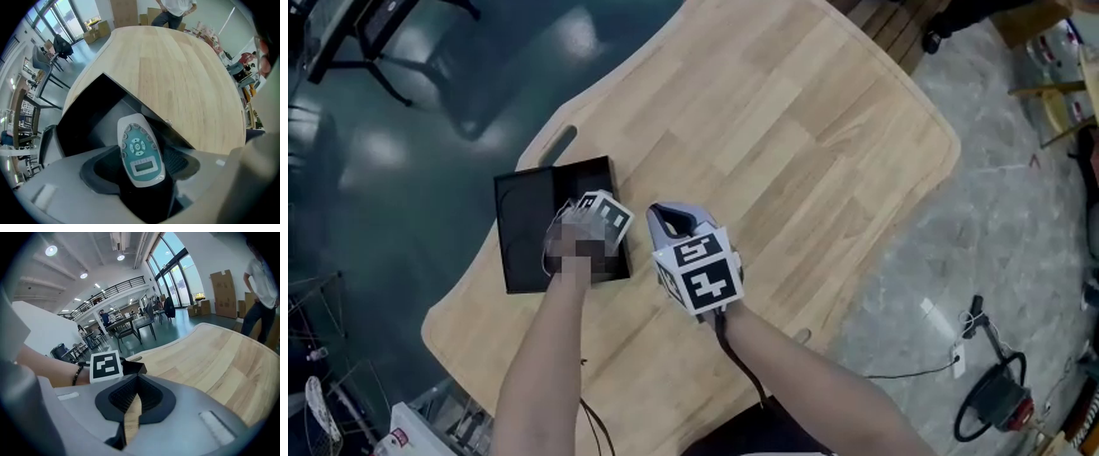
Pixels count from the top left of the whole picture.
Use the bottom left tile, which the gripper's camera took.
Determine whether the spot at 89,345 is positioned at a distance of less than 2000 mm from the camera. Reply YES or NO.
NO.
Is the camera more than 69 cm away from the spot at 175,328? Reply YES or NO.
YES.
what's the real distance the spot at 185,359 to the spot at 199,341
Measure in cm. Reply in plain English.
A string stretched from the spot at 185,359 to the spot at 199,341 would measure 15.1 cm.
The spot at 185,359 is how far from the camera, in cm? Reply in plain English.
The range from the camera to the spot at 185,359 is 25.6 cm.
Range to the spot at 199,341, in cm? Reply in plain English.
From where the picture was taken, the spot at 199,341 is about 29.3 cm away.
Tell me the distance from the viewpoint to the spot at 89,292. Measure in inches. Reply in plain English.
The range from the camera to the spot at 89,292 is 157.6 in.
